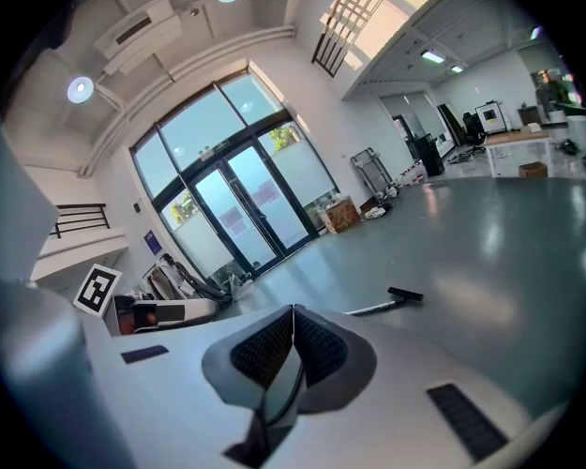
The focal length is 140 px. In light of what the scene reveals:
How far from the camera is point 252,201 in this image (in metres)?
2.69

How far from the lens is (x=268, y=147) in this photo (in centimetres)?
261.6

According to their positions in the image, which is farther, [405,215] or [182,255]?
[182,255]

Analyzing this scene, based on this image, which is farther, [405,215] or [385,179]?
[385,179]

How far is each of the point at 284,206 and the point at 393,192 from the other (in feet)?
7.29

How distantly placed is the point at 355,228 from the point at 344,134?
198.8cm

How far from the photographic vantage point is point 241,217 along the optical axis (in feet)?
8.92

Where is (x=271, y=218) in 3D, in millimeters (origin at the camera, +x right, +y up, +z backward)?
(-437, 332, -2824)

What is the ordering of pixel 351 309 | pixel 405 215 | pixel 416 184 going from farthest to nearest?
pixel 416 184 > pixel 405 215 > pixel 351 309

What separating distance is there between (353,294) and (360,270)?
0.31 m

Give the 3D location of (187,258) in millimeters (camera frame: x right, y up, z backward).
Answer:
(-2273, -509, -2600)

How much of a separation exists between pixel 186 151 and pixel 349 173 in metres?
3.43

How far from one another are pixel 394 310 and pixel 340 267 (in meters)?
0.84

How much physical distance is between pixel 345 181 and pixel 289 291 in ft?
7.62

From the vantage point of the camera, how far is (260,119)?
7.978 ft

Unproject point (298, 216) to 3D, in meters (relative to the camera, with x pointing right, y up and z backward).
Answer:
(0.116, 0.378, -2.892)

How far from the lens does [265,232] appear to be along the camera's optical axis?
2.82m

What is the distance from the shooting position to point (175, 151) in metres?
2.23

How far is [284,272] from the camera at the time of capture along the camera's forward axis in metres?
2.39

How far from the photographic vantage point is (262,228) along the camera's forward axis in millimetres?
2799

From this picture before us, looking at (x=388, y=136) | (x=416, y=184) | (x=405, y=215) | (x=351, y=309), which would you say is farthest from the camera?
(x=388, y=136)

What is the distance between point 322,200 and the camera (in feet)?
9.65

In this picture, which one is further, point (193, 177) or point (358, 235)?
point (193, 177)
